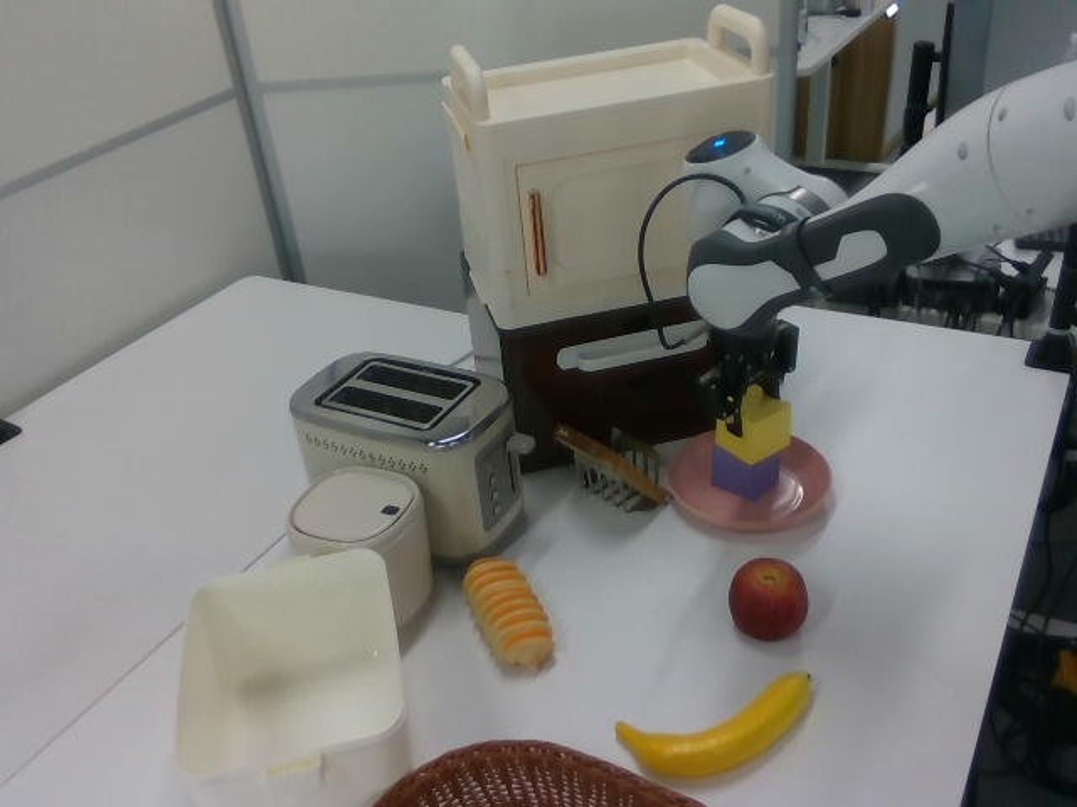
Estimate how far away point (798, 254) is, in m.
0.838
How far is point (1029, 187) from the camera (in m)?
0.703
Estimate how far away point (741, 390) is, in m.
1.142
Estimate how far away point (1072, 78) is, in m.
0.675
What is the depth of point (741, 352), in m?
1.101
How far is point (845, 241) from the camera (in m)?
0.801
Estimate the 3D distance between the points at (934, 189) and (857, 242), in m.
0.069
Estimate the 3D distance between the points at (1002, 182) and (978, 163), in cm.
2.2
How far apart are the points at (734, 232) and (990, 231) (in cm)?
22.6
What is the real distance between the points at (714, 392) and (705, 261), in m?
0.245
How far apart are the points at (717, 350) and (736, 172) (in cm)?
22.5
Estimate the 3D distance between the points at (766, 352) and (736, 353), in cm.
4.9
